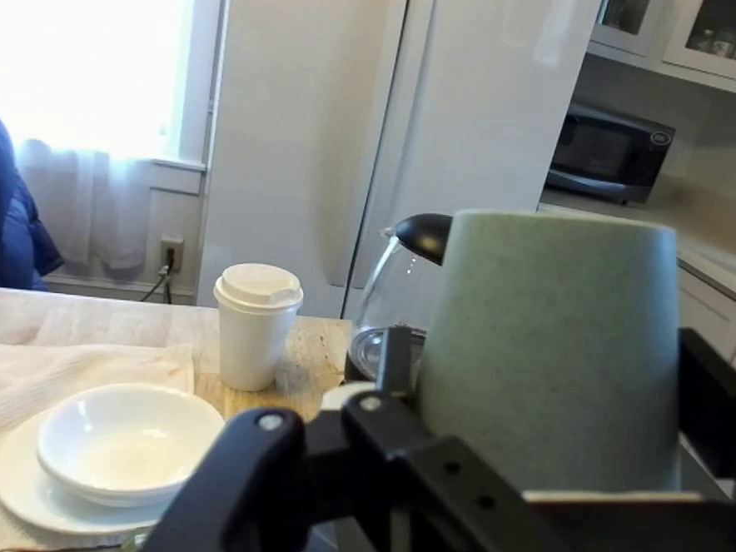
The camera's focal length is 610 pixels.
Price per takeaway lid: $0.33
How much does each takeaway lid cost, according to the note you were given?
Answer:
Each takeaway lid costs $0.33.
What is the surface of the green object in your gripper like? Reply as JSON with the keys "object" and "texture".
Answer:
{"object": "green cup-shaped object", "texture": "matte with faint speckles"}
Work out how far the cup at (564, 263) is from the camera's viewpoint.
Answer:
~0.13 m
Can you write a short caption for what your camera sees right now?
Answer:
A robot gripper holds up an object in a bright kitchen, with a table and dishes in view.
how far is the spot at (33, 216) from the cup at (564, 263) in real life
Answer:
~1.78 m
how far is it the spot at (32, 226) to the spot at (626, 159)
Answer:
~1.91 m
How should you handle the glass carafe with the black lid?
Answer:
Grip it gently and keep it steady, because glass can break if it's squeezed or knocked.
